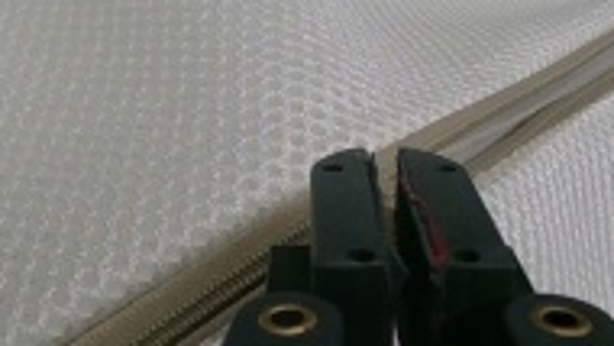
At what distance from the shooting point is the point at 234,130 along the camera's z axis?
0.517 ft

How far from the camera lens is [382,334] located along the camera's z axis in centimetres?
7.9

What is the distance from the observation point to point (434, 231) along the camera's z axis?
0.085 meters

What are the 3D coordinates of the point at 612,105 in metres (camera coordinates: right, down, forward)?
(0.098, -0.022, 0.223)

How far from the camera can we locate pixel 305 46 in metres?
0.183

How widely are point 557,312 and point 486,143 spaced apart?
0.117 m

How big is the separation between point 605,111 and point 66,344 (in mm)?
180

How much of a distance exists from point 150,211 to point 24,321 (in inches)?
1.27

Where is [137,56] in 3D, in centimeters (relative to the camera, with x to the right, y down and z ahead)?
(-4.2, -2.9, 17.2)

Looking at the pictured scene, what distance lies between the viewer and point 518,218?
18.0 centimetres

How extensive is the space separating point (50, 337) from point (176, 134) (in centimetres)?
6.2

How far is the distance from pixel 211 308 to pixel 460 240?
5.5cm

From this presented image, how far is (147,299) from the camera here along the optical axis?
4.38 inches

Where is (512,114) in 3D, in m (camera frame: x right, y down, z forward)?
(0.058, -0.016, 0.196)

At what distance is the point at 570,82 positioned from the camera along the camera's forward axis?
218 mm

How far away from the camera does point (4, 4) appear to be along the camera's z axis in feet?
0.582

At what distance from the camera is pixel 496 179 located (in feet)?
0.595

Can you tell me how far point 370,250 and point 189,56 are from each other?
0.352ft
